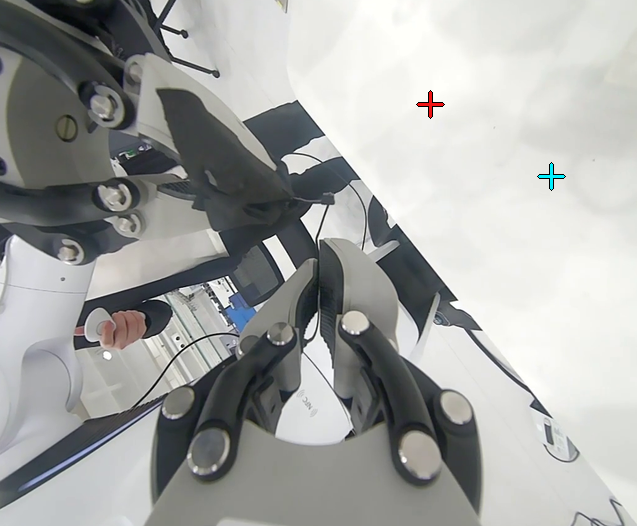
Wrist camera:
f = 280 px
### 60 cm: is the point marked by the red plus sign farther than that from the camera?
no

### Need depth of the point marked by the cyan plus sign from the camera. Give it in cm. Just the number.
23.3

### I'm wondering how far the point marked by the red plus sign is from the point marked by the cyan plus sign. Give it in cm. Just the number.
13.2

